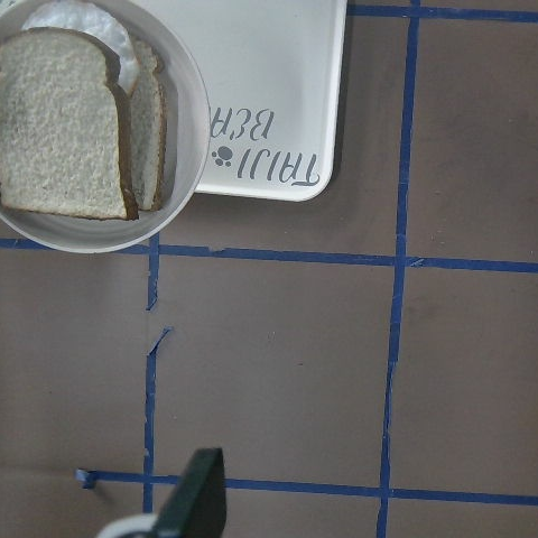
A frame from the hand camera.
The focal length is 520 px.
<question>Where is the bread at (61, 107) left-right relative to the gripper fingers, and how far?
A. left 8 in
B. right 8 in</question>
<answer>A</answer>
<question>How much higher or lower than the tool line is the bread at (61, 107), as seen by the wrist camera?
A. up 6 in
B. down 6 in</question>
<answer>A</answer>
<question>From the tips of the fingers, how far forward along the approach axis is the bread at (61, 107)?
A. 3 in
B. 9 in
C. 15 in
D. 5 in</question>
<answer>B</answer>
